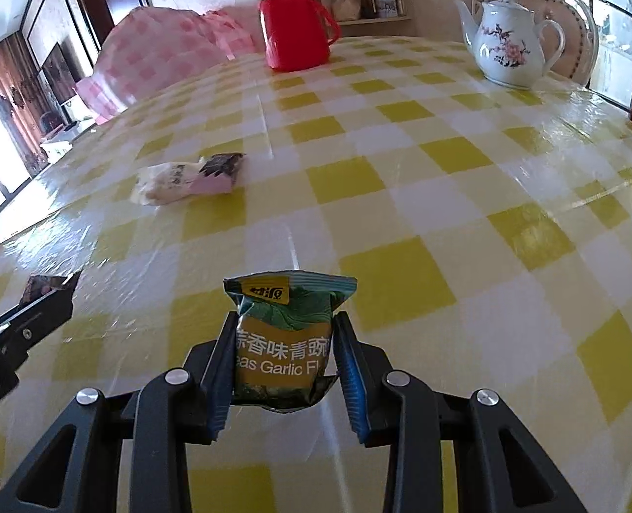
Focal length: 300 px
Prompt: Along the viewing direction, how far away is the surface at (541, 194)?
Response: about 19.7 centimetres

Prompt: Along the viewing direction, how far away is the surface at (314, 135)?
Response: about 30.9 centimetres

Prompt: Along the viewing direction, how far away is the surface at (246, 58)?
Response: about 75.1 centimetres

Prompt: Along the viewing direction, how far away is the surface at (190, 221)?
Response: about 24.0 centimetres

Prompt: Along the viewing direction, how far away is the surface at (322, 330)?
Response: about 10.3 centimetres

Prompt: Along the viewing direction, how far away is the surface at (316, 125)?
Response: about 32.7 centimetres

